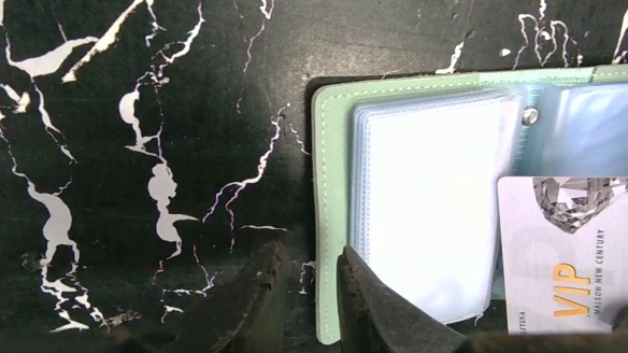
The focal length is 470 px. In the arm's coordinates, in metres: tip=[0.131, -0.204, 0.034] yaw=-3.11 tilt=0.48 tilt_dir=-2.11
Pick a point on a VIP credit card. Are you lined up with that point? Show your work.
VIP credit card: pixel (588, 227)
Spot straight below the gripper: (294, 223)
Gap right in the image ≈ 0.094 m
Gap up in the image ≈ 0.004 m
Image right, in the arm's axes = (cos(yaw), sin(yaw)) = (cos(-3.11), sin(-3.11)) = (-1.000, -0.032)
Image up, in the arm's axes = (-sin(yaw), cos(yaw)) = (0.032, -1.000)
Move = gap right × image right + gap up × image up = 0.094 × (-1.000, -0.032) + 0.004 × (0.032, -1.000) = (-0.094, -0.007) m
Goal = tip + move = (0.131, -0.204) + (-0.094, -0.007) = (0.037, -0.211) m
Distance to move = √((-0.094)² + (-0.007)²) = 0.094 m
Lined up (within 0.02 m)? 0.094 ≥ 0.02, so no
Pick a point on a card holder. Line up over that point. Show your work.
Card holder: pixel (433, 141)
Spot straight below the gripper: (294, 223)
Gap right in the image ≈ 0.045 m
Gap up in the image ≈ 0.032 m
Image right, in the arm's axes = (cos(yaw), sin(yaw)) = (cos(-3.11), sin(-3.11)) = (-1.000, -0.032)
Image up, in the arm's axes = (-sin(yaw), cos(yaw)) = (0.032, -1.000)
Move = gap right × image right + gap up × image up = 0.045 × (-1.000, -0.032) + 0.032 × (0.032, -1.000) = (-0.044, -0.033) m
Goal = tip + move = (0.131, -0.204) + (-0.044, -0.033) = (0.087, -0.237) m
Distance to move = √((-0.044)² + (-0.033)²) = 0.055 m
Lined up already (within 0.02 m)? 0.055 ≥ 0.02, so no
